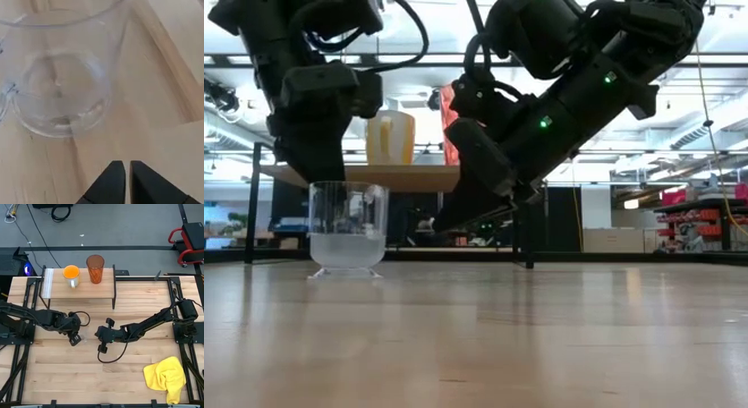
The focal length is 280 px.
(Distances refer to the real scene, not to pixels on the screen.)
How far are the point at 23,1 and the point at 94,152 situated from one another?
0.149m

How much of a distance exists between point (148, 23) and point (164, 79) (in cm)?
5.9

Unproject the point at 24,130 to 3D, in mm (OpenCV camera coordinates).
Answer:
(-46, 17, 169)

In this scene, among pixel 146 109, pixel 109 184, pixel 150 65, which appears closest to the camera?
pixel 109 184

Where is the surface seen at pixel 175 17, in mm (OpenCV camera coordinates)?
(61, -69, 239)

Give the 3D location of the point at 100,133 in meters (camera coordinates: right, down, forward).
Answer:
(-0.001, 0.019, 0.171)

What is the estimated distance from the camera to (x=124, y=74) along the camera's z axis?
0.199 metres

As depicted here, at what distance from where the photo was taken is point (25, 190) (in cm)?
14.8

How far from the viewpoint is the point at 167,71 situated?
203mm

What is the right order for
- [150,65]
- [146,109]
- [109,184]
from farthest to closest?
1. [150,65]
2. [146,109]
3. [109,184]

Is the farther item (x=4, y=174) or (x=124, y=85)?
(x=124, y=85)

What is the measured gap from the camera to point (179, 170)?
159 millimetres

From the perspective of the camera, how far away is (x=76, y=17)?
0.232m

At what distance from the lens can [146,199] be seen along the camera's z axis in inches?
3.08

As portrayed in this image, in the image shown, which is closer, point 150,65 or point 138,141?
point 138,141

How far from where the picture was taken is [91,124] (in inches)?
6.85

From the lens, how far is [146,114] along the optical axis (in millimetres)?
181

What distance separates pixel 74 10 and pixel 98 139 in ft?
0.394

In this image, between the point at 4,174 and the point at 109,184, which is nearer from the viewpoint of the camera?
the point at 109,184

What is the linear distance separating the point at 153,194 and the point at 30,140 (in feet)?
0.349

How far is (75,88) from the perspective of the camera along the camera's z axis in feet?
0.623

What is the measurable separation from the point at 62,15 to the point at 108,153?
0.126m
